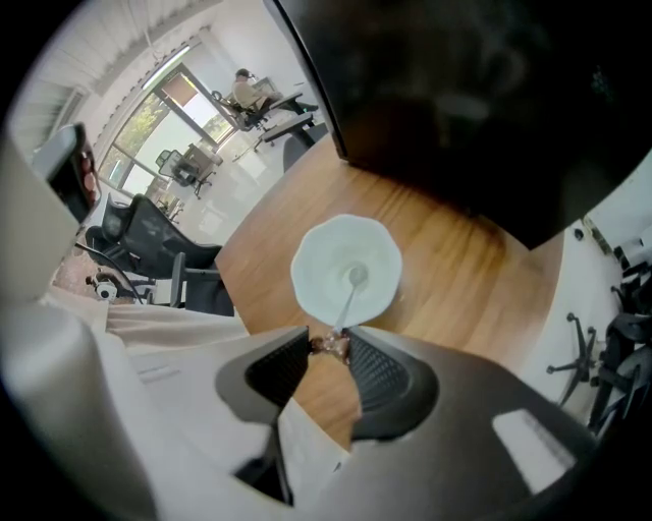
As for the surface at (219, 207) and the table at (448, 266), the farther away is the surface at (219, 207).
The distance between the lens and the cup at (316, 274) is 15.5 cm.
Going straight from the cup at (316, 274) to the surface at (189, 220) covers 369.6 cm.
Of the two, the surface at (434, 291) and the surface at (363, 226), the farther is the surface at (434, 291).
